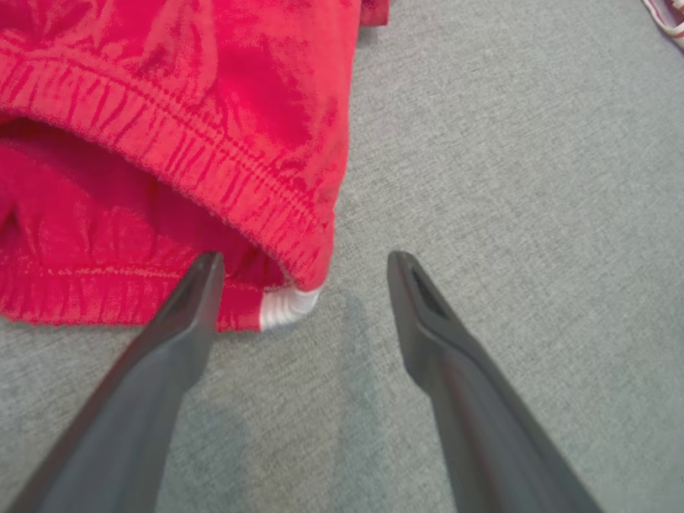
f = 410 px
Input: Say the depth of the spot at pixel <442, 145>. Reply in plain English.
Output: It's about 6.5 in away.
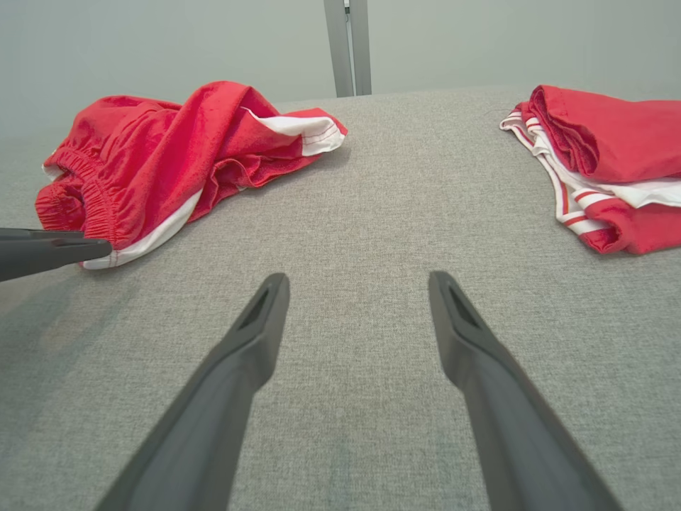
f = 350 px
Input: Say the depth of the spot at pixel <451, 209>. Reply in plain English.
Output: It's about 9.9 in away.
